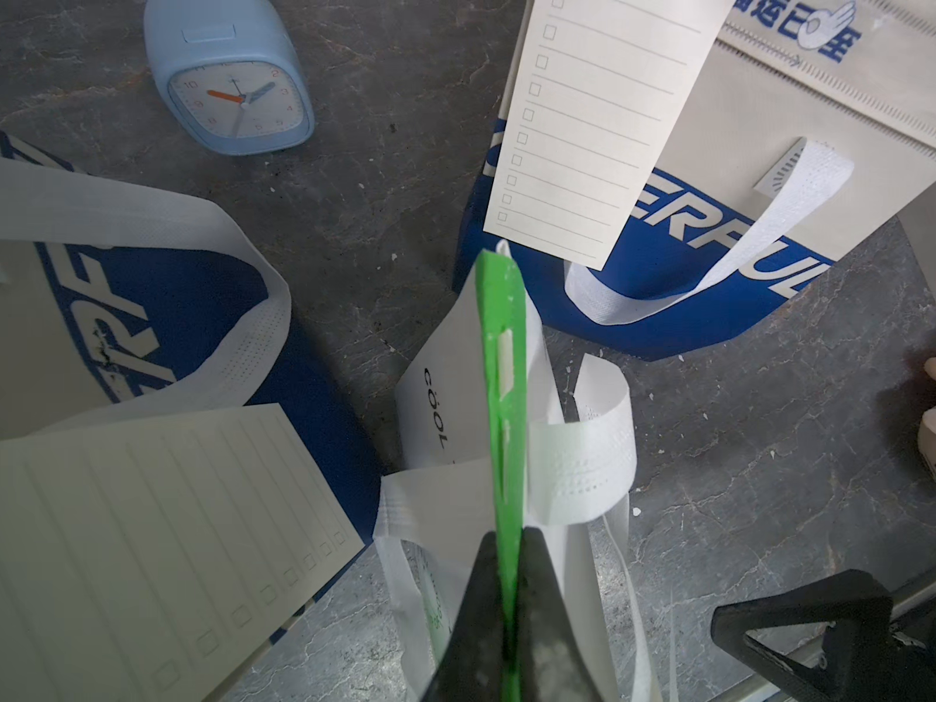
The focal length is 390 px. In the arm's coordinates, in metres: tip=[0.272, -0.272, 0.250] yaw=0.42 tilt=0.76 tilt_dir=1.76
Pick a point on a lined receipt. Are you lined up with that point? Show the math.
Lined receipt: at (613, 57)
Going straight down, the gripper lands at: (448, 483)
Error right in the picture: about 0.042 m
Error up in the picture: about 0.162 m
Picture right, in the arm's axes = (cos(yaw), sin(yaw)) = (cos(0.42), sin(0.42)) = (0.913, 0.408)
Picture up, in the arm's axes = (-sin(yaw), cos(yaw)) = (-0.408, 0.913)
Move = error right * picture right + error up * picture up = 0.042 * (0.913, 0.408) + 0.162 * (-0.408, 0.913) = (-0.028, 0.165) m
New position = tip + move = (0.272, -0.272) + (-0.028, 0.165) = (0.244, -0.107) m
Distance to move = sqrt((-0.028)^2 + 0.165^2) = 0.167 m
Lined up (within 0.02 m)? 0.167 >= 0.02, so no
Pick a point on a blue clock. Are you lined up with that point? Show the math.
Blue clock: at (230, 83)
Going straight down, the gripper lands at: (448, 483)
Error right in the picture: about -0.171 m
Error up in the picture: about 0.262 m
Picture right, in the arm's axes = (cos(yaw), sin(yaw)) = (cos(0.42), sin(0.42)) = (0.913, 0.408)
Picture up, in the arm's axes = (-sin(yaw), cos(yaw)) = (-0.408, 0.913)
Move = error right * picture right + error up * picture up = -0.171 * (0.913, 0.408) + 0.262 * (-0.408, 0.913) = (-0.263, 0.169) m
New position = tip + move = (0.272, -0.272) + (-0.263, 0.169) = (0.009, -0.103) m
Distance to move = sqrt((-0.263)^2 + 0.169^2) = 0.313 m
Lined up (within 0.02 m)? 0.313 >= 0.02, so no
